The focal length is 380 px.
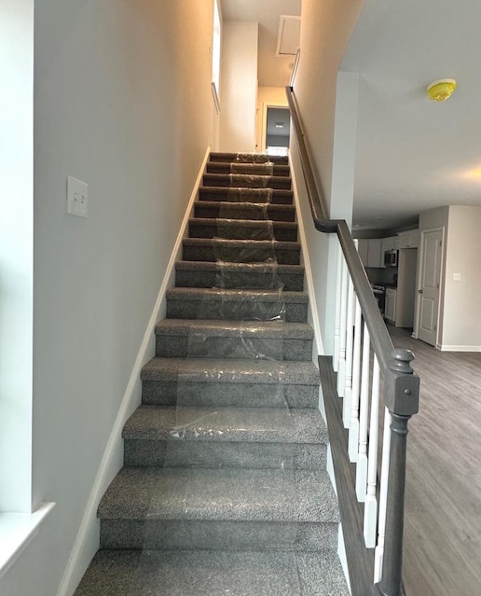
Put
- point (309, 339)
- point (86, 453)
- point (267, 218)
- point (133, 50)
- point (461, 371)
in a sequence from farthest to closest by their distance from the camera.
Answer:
point (461, 371) → point (267, 218) → point (309, 339) → point (133, 50) → point (86, 453)

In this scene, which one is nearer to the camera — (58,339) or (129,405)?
(58,339)

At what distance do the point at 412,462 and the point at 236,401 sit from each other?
1510 mm

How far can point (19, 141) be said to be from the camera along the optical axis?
100 centimetres

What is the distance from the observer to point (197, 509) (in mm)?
1422

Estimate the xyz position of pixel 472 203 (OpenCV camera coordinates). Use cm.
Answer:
(361, -147, 568)

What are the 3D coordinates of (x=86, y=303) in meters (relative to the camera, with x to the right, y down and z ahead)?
(-0.54, 0.02, 1.35)

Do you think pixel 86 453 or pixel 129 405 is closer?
pixel 86 453

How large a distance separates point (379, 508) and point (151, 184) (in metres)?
1.87

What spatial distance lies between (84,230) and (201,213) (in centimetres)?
221

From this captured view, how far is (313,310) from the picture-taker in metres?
2.25

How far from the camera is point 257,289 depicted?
2.66 m

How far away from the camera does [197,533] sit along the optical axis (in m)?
1.41

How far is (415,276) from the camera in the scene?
7.93 metres

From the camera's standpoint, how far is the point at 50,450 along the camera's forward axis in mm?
1132

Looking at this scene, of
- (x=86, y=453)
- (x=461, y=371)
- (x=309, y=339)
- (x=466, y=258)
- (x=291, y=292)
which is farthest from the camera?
(x=466, y=258)

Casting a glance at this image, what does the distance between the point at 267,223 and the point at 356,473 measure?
86.8 inches

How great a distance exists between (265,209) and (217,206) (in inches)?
17.0

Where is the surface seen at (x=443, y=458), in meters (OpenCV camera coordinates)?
(1.44, 1.14, 2.59)

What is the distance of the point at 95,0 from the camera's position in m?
1.33

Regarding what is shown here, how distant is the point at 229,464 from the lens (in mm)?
1658

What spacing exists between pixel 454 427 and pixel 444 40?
9.27 ft

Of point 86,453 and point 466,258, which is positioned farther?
point 466,258
